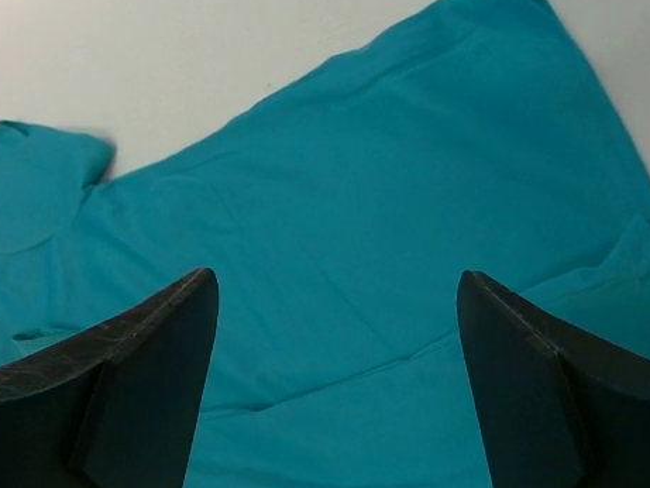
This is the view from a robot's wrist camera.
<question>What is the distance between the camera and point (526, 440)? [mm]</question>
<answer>around 95 mm</answer>
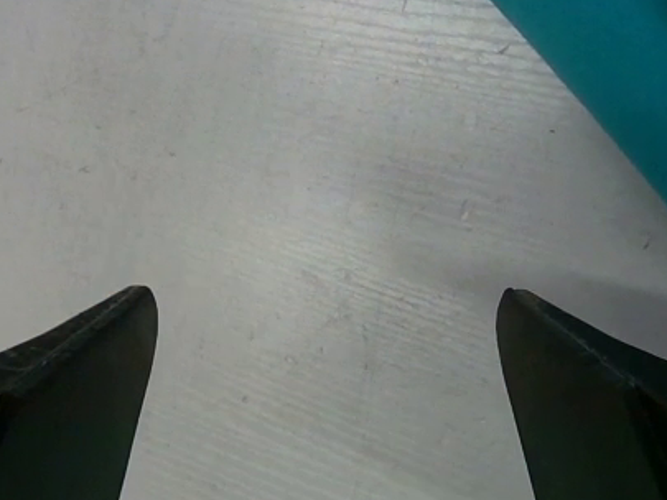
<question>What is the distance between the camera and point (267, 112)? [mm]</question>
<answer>around 226 mm</answer>
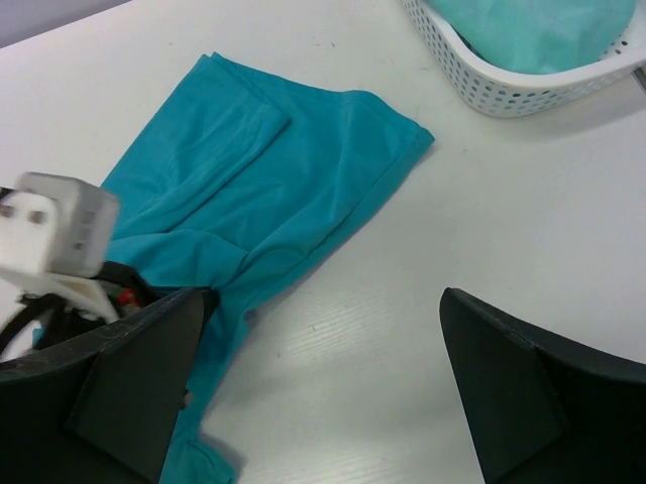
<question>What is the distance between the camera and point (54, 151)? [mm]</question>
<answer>around 452 mm</answer>
